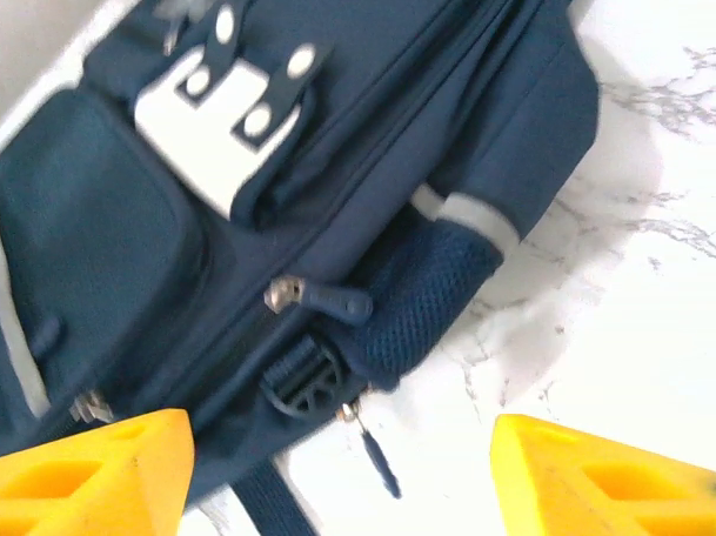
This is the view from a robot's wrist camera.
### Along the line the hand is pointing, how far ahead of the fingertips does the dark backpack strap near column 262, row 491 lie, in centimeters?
9.3

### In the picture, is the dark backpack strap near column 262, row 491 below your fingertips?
yes

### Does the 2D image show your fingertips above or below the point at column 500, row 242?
below

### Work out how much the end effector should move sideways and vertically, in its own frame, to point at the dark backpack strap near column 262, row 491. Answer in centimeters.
left: 4.1; down: 13.4

